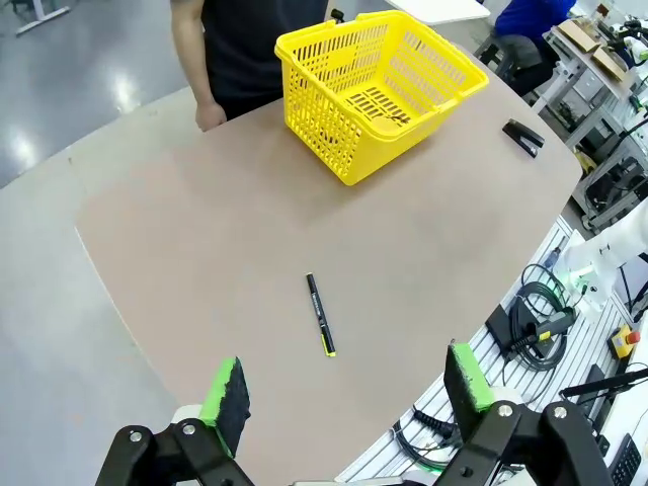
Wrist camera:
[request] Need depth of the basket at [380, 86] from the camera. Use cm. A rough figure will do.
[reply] roughly 79 cm
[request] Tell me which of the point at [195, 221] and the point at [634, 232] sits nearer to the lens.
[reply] the point at [195, 221]
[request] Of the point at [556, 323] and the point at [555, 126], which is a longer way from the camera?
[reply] the point at [555, 126]
